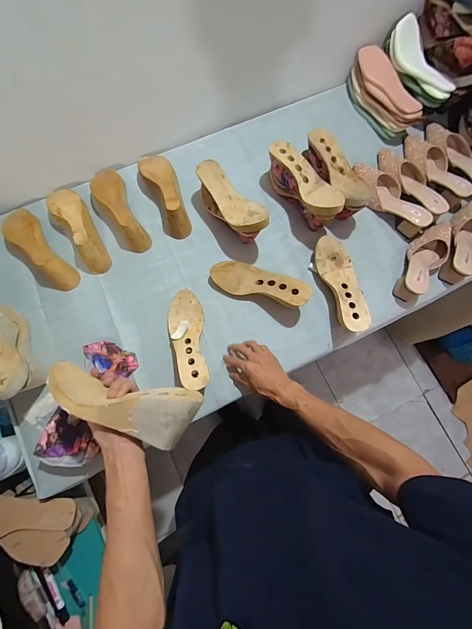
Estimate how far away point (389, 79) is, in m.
0.782
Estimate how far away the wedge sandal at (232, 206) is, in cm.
71.0
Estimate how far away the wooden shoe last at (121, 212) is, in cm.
73.1
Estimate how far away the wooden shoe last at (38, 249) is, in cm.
69.8
